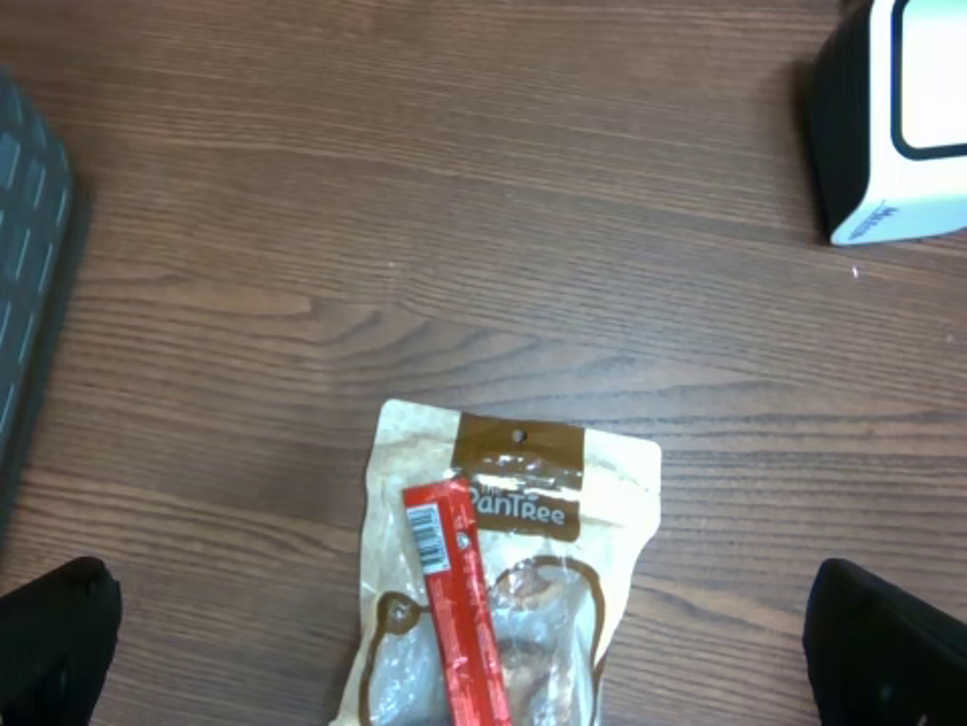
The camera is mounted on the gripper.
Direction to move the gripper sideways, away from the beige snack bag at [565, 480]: left.
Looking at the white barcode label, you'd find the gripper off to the right in this shot.
